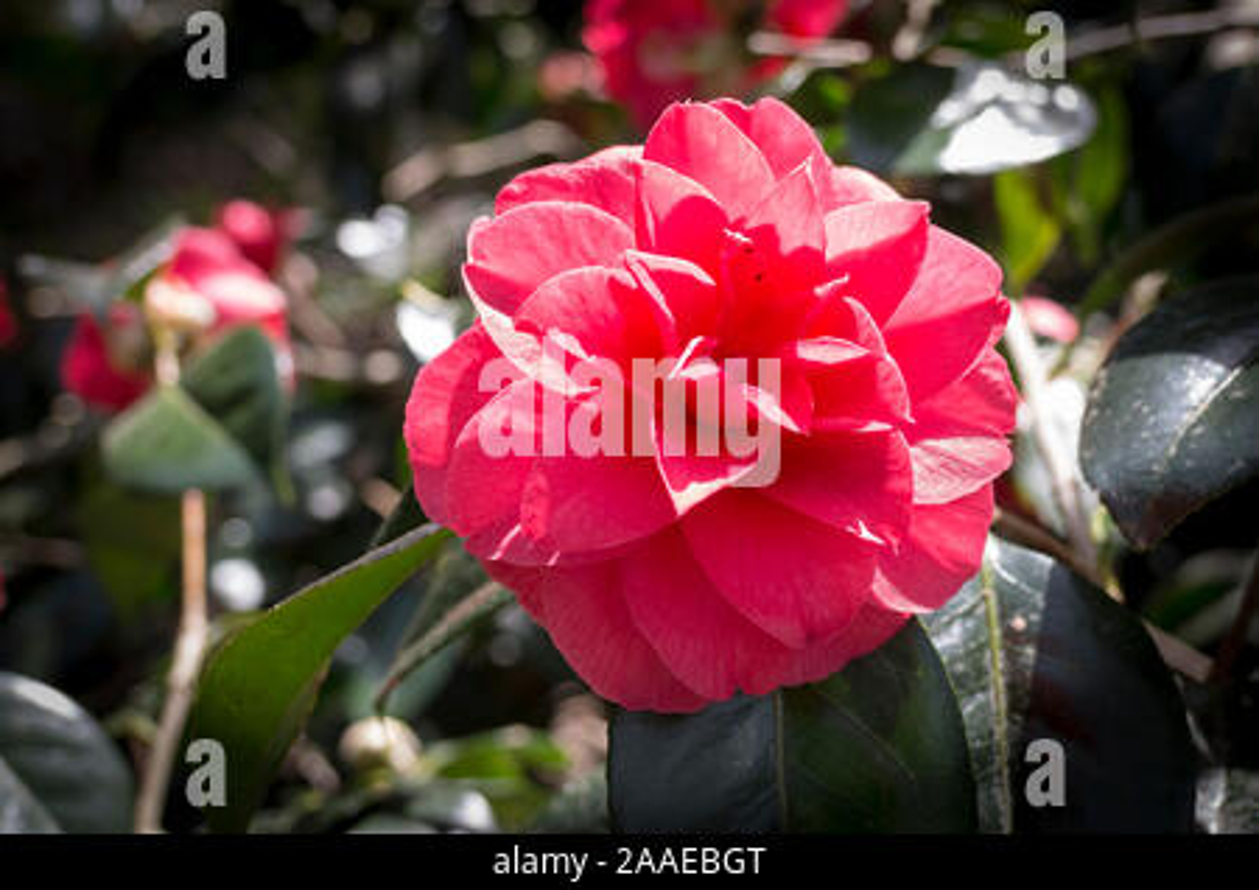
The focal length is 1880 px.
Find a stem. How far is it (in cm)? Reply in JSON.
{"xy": [186, 639], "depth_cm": 42.9}
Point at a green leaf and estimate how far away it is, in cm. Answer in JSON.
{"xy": [804, 754], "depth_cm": 28.9}
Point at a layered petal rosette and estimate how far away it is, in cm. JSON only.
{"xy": [726, 345], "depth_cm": 27.7}
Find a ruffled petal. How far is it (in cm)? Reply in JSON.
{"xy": [600, 636], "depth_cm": 26.9}
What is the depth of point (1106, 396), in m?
0.32
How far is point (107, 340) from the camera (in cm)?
50.8
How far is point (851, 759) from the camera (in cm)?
28.8
